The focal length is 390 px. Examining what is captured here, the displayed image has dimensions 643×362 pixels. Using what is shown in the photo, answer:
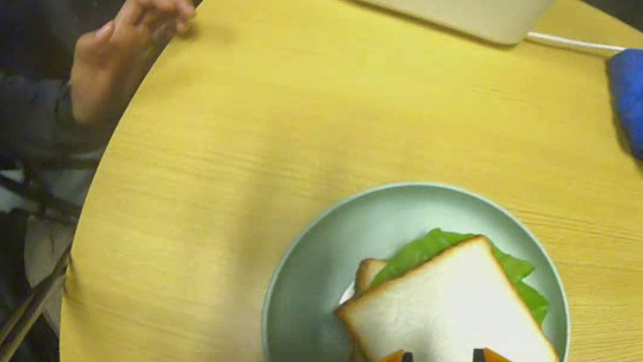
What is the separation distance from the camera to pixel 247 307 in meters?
0.240

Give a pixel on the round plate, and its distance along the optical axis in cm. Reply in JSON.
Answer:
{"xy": [300, 298], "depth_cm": 22.9}

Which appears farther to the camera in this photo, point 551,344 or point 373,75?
point 373,75

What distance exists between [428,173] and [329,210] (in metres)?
0.095

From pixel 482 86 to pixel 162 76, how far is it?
28.8cm

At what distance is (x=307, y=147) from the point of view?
0.957 ft

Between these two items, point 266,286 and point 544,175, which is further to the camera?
point 544,175

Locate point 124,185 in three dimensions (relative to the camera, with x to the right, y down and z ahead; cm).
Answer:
(-15.4, 0.1, 27.3)

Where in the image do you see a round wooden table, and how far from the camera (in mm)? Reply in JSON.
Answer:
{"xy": [253, 119], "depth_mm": 299}

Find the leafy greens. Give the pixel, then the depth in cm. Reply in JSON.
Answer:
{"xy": [410, 256], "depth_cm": 23.1}

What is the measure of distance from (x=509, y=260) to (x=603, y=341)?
0.130 metres

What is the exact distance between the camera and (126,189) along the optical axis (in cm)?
27.2

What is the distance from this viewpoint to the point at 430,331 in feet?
0.662

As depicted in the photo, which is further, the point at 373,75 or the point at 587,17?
the point at 587,17

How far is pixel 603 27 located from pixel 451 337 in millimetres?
486

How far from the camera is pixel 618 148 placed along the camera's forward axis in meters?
0.311

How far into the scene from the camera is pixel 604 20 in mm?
389

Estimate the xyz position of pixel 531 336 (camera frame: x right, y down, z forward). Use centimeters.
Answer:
(12.3, 11.1, 19.6)

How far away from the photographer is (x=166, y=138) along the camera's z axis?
0.290 metres

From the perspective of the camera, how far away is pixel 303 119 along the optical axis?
0.301 m
